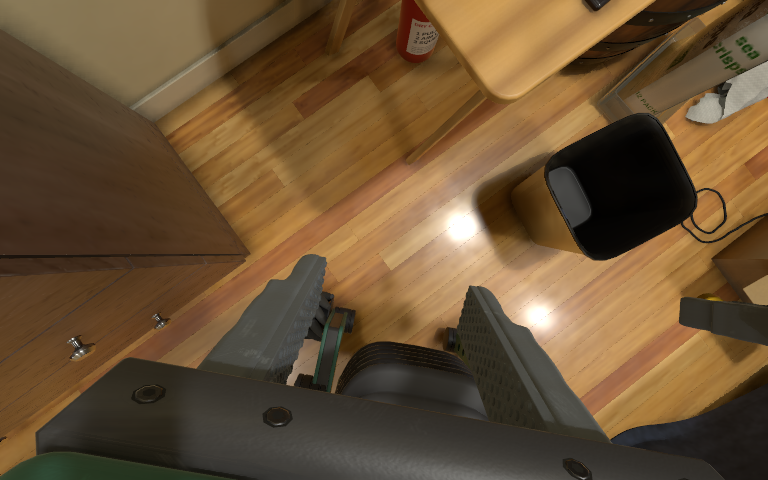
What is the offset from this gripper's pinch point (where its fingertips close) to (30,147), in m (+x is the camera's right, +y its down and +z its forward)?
(-0.415, -0.133, 0.272)

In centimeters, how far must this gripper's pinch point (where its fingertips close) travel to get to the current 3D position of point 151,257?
48.5

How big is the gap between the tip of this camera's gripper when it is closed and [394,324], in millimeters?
864

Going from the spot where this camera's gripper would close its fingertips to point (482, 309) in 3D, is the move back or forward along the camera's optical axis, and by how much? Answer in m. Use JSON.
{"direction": "back", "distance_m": 0.028}

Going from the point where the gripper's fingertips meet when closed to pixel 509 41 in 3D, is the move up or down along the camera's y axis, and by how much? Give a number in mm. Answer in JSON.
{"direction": "up", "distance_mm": 209}

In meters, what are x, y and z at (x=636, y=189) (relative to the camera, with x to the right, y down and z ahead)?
(0.576, -0.115, 0.894)

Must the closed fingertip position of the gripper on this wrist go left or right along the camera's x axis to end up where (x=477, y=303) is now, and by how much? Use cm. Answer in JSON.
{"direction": "right", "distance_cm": 3.5}

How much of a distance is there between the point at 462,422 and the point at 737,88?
139.7cm

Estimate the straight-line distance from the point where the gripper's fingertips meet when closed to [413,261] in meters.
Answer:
0.853

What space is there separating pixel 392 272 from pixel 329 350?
313 millimetres

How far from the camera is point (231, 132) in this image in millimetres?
1024

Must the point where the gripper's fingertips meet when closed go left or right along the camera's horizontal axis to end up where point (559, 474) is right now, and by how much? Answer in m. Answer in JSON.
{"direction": "right", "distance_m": 0.024}

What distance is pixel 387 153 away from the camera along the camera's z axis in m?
1.040

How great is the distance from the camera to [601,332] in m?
1.049

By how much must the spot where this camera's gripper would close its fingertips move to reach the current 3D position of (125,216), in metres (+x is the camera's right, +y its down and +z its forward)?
(-0.367, -0.058, 0.366)

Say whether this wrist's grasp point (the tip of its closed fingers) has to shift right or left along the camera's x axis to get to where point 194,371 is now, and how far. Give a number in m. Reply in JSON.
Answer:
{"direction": "left", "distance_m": 0.038}

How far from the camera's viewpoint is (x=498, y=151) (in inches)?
41.46

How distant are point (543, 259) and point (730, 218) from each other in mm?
536

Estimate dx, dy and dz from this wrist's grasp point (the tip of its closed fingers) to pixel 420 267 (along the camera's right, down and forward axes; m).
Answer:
(0.092, 0.047, 0.849)

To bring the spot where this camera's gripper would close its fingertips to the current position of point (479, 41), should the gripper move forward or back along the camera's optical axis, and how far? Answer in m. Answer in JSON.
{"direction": "forward", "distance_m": 0.177}
